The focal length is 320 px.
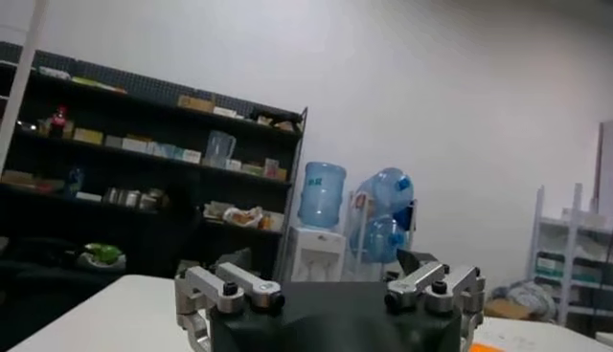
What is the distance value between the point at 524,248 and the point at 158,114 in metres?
3.019

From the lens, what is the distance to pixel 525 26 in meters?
2.806

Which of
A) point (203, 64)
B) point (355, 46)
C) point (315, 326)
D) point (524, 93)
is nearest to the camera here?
point (315, 326)

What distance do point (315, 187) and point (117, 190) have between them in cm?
112.6

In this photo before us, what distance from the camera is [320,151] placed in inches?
90.04

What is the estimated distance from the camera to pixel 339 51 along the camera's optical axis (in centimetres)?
238.3

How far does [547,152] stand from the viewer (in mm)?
2753

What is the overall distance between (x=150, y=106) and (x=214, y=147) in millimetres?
482

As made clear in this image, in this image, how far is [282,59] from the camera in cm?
227.7

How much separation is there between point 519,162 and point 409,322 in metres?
3.090

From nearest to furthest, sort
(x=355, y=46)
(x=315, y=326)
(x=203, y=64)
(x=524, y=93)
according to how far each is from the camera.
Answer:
1. (x=315, y=326)
2. (x=203, y=64)
3. (x=355, y=46)
4. (x=524, y=93)

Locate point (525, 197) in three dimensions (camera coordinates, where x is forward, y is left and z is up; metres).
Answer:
(2.664, -1.846, -0.159)

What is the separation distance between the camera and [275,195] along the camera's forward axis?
7.083 feet

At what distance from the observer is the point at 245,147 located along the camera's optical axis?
7.034ft

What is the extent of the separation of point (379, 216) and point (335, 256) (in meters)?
0.399

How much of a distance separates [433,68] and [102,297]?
105.26 inches

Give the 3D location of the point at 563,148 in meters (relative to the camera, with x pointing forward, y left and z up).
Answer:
(2.796, -2.285, 0.271)

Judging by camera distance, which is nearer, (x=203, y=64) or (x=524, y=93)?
(x=203, y=64)

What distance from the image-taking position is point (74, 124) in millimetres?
1921

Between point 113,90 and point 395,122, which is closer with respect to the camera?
point 113,90

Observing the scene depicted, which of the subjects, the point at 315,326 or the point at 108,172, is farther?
the point at 108,172

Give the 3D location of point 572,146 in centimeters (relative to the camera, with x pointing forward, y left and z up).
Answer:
(282.0, -238.3, 29.1)

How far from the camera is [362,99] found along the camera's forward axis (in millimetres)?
2392
